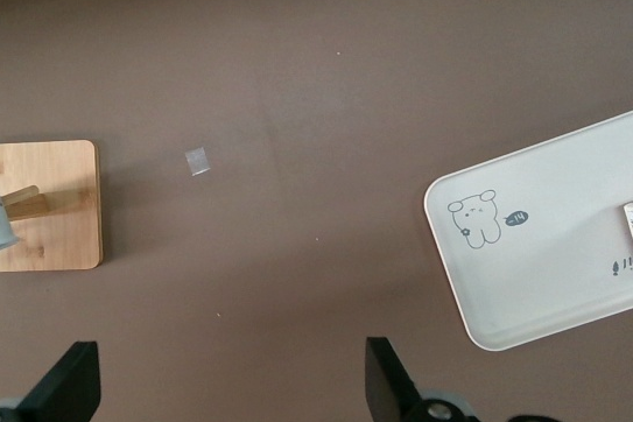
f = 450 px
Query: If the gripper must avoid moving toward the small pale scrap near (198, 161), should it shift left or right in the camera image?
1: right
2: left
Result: 1
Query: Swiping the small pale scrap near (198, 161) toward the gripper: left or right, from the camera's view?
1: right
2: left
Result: 1
